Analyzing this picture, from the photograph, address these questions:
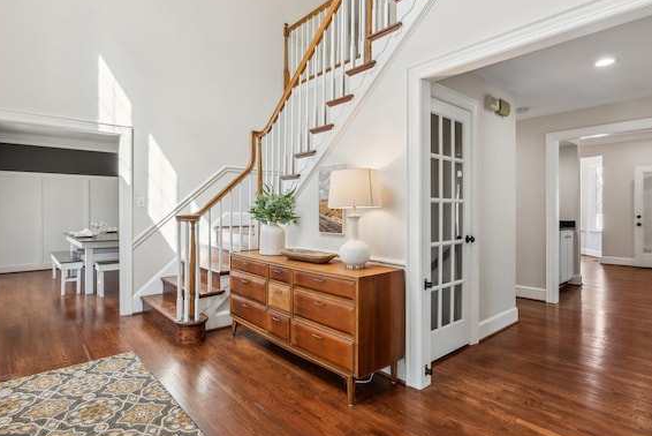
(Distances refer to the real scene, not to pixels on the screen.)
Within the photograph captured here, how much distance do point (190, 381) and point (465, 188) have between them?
2.74 m

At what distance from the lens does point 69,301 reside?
479 cm

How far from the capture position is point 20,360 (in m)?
2.91

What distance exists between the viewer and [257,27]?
17.4ft

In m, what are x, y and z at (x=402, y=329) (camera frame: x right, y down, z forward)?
(0.54, 0.78, 2.54)

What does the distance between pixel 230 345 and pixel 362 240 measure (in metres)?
1.60

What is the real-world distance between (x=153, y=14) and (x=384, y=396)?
487cm

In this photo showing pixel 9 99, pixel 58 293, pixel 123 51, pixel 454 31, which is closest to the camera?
pixel 454 31

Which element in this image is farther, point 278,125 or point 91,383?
point 278,125

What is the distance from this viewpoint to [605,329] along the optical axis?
376 centimetres

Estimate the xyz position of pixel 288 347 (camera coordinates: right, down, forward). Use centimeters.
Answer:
(-29, 101, 280)

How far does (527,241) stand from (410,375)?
336 centimetres

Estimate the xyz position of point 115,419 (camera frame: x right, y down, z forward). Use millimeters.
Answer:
(-1239, 1183, 2099)

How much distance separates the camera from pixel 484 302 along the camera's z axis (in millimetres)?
3533

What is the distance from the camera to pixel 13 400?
2275 millimetres

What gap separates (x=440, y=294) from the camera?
116 inches

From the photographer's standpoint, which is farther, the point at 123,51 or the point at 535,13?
the point at 123,51

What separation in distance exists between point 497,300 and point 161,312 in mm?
3451

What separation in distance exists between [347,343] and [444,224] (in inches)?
52.5

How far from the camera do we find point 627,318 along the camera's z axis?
13.4 ft

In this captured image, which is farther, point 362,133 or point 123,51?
point 123,51

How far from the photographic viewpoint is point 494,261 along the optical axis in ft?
12.0

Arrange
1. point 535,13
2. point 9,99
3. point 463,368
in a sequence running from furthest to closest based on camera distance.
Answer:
point 9,99 → point 463,368 → point 535,13
